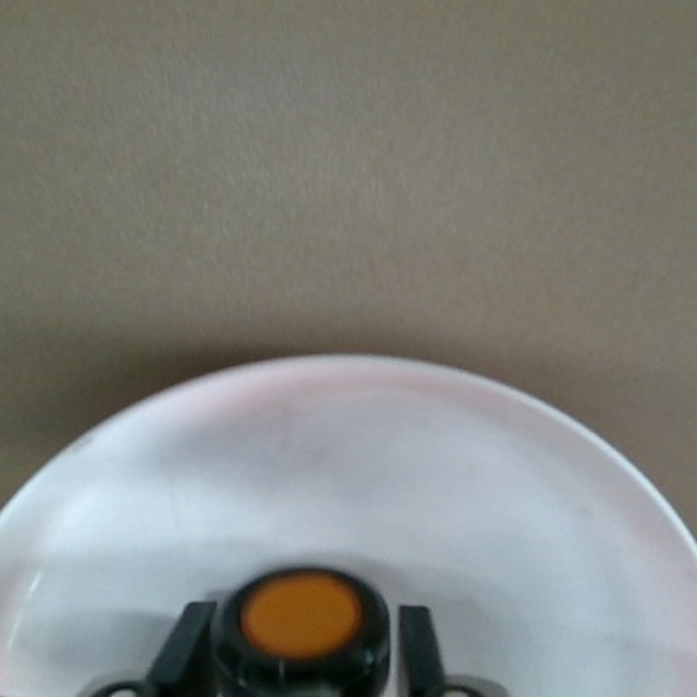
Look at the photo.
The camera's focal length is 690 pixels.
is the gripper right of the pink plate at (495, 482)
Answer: no
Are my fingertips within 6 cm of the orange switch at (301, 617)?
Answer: yes
